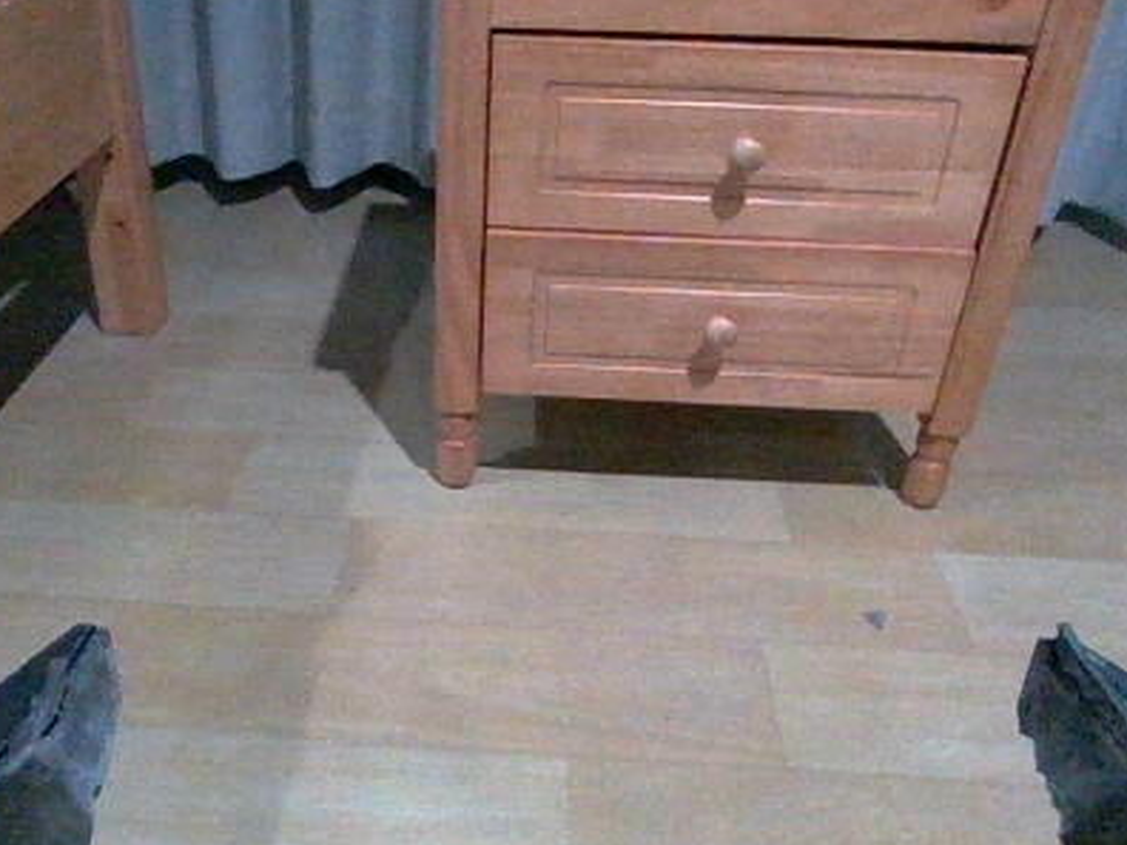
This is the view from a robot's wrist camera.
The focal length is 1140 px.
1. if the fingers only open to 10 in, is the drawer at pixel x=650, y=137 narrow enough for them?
Yes
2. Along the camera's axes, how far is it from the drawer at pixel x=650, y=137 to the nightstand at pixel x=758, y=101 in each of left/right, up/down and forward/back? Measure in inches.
2.9 in right, 0.9 in up, 0.7 in back
